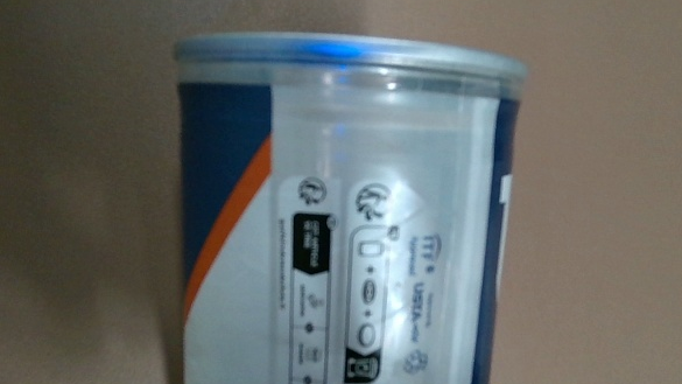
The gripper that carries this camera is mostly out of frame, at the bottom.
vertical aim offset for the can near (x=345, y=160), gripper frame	3.1 inches up
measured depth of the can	3.1 inches
